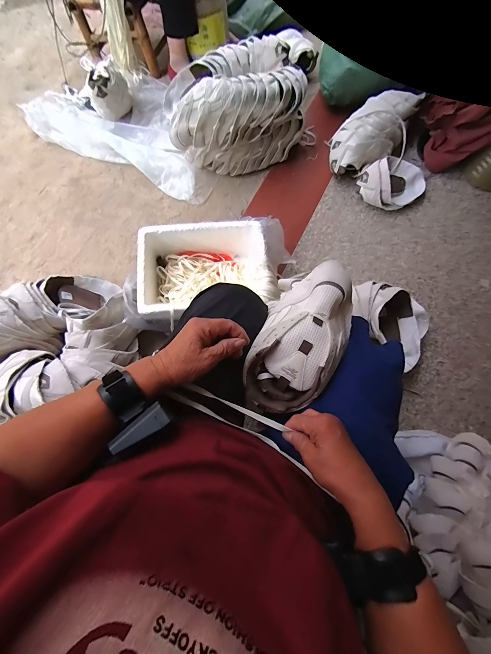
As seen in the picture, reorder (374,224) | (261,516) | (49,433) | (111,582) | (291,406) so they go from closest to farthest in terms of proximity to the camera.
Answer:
(111,582) → (261,516) → (49,433) → (291,406) → (374,224)

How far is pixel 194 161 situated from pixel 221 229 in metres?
0.41

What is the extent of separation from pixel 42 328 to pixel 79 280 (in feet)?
0.61

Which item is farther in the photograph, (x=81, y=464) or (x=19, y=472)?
(x=81, y=464)

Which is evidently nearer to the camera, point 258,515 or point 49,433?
point 258,515

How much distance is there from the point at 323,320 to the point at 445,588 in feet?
2.11

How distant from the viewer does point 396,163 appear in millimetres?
1020

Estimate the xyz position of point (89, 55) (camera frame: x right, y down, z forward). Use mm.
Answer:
(-651, -1130, 1190)

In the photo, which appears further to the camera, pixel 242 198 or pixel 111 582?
pixel 242 198

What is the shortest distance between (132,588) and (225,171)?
1.12m

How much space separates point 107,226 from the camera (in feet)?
3.39

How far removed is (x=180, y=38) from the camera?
1.11m

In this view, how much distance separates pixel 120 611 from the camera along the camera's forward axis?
0.15 metres

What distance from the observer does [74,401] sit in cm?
30.8

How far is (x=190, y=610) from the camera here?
17.0 centimetres

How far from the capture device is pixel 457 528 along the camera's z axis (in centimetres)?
63.2

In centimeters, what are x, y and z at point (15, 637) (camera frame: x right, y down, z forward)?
(-10.4, 14.0, 12.9)

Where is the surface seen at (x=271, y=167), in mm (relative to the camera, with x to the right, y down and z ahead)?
(94, -580, 1041)

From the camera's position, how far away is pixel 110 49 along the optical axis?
3.723 ft

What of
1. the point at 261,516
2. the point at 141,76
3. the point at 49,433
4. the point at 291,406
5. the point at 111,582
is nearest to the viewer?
the point at 111,582

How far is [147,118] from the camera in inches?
45.37

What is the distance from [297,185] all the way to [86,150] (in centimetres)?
81.8

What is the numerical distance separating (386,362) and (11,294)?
0.85m
